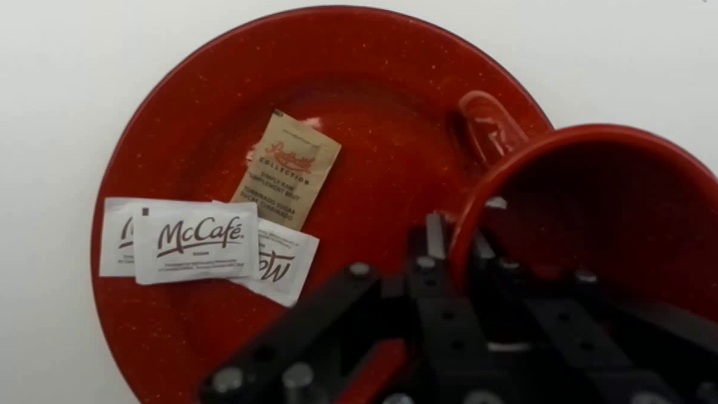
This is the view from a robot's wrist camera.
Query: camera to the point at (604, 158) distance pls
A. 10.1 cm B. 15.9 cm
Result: B.
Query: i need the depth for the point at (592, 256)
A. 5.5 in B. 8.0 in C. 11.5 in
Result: B.
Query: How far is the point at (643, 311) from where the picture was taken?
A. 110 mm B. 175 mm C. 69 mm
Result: A.
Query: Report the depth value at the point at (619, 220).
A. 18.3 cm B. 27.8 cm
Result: A.
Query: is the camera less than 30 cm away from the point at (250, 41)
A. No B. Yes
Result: B.
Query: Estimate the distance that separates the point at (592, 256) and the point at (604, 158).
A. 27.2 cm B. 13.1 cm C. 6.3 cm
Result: C.
